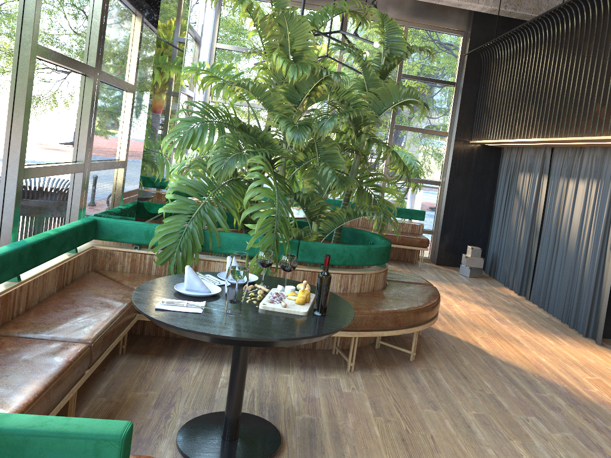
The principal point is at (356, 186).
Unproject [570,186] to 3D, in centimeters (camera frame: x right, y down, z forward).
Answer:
(255, 0, 630)

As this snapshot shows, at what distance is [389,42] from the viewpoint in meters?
4.88

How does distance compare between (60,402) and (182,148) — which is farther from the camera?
(182,148)

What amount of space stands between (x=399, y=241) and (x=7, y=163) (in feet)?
18.9

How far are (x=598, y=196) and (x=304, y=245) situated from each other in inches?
134

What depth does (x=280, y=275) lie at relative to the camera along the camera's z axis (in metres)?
4.09

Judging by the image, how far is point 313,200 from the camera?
179 inches

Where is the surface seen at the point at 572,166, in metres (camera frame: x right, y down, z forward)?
(2.58, -0.24, 6.31)

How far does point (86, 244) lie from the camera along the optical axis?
3894 millimetres

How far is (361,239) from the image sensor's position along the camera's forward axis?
5.15 meters

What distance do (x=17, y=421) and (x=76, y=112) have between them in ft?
9.93

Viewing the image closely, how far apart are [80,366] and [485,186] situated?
7046mm

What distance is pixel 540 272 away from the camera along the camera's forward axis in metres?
6.74

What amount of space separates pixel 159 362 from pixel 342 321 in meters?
1.68

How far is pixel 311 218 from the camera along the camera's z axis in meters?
4.67

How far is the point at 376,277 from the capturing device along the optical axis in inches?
173

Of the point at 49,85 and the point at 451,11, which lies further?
the point at 451,11

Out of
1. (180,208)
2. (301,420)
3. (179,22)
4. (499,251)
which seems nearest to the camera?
(301,420)

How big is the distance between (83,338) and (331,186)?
78.7 inches

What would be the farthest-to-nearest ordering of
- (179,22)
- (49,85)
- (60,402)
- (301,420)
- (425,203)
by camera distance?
(425,203) > (179,22) > (49,85) > (301,420) > (60,402)

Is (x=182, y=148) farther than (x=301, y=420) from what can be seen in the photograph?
Yes

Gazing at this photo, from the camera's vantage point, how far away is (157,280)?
111 inches

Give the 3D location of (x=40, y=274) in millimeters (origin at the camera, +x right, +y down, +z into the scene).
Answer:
(-1897, 530, 3191)
